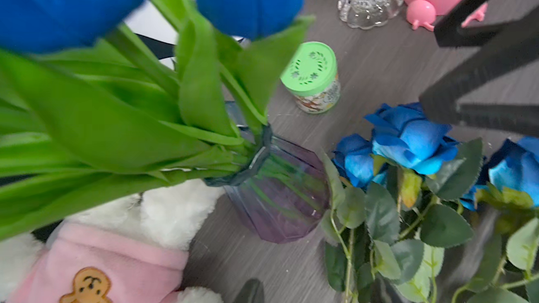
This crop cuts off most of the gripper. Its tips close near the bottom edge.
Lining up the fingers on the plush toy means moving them 18 centimeters left and 13 centimeters down.
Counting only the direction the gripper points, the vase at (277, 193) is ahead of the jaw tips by 12 centimeters.
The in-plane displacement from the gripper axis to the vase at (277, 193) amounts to 3 centimeters left and 5 centimeters down.
